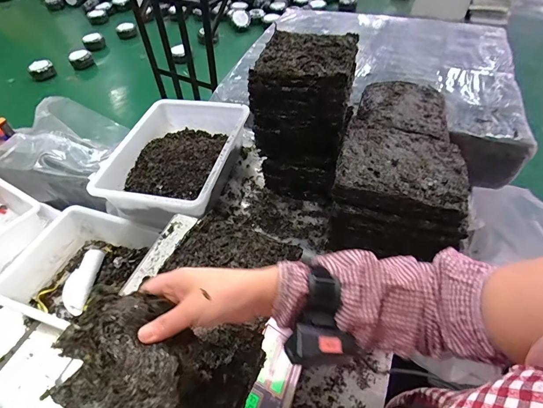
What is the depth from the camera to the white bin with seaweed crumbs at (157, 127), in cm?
84.7
